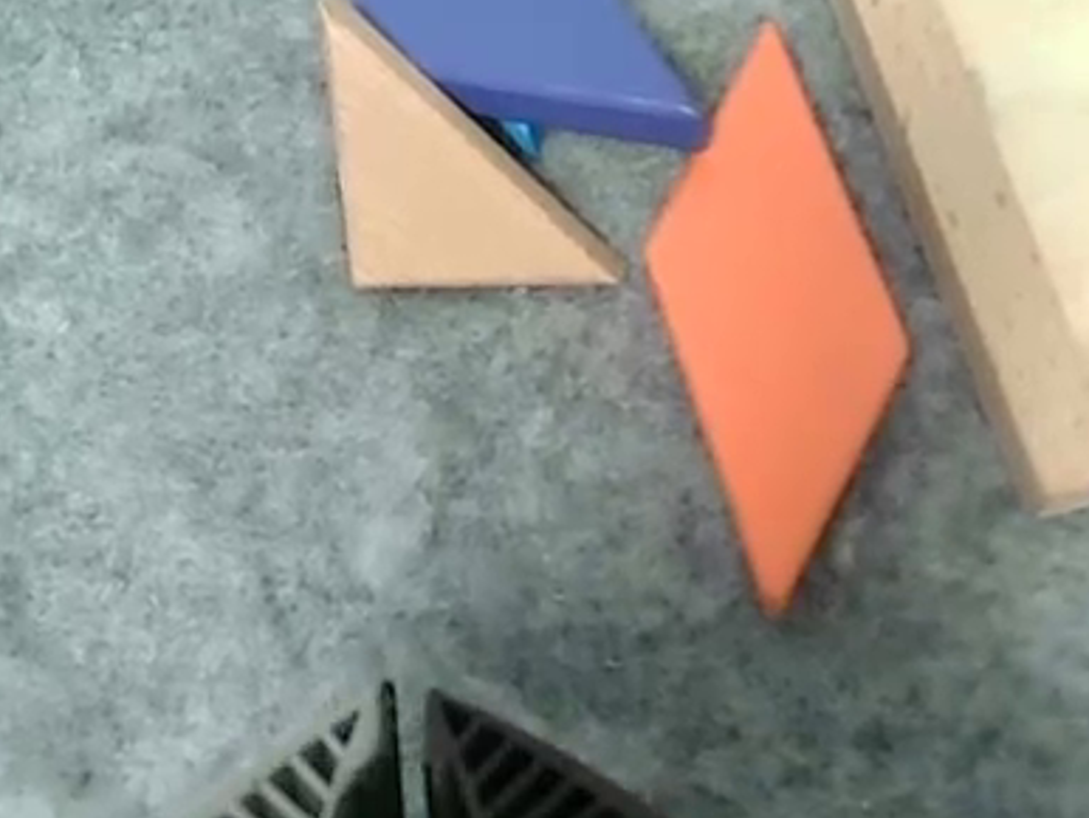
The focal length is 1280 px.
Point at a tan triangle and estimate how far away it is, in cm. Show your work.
Pixel: (435, 193)
Edges: (350, 268), (481, 128)
Size in pixels = sqrt((481 - 350)^2 + (268 - 128)^2) = 192 px
True size: about 2.2 cm
Distance from the camera = focal length * true size / size in pixels = 1280 * 2.2 / 192 = 14.7 cm
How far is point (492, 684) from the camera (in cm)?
14.2
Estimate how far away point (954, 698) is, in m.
0.135
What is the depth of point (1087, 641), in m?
0.135
